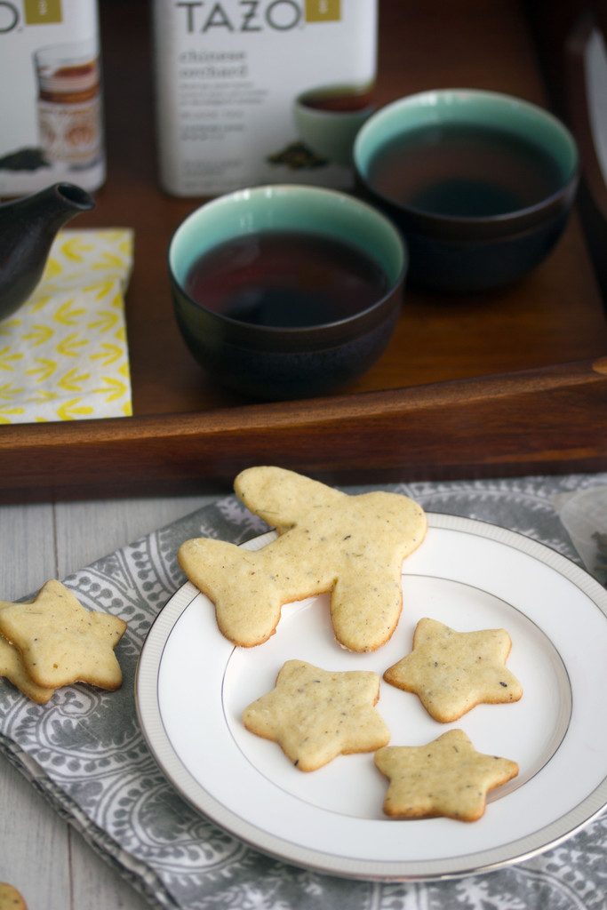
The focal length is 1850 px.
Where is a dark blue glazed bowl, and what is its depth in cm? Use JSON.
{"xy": [287, 346], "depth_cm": 82.1}
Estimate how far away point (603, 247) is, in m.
0.94
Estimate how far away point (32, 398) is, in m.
0.86
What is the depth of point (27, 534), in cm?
83.3
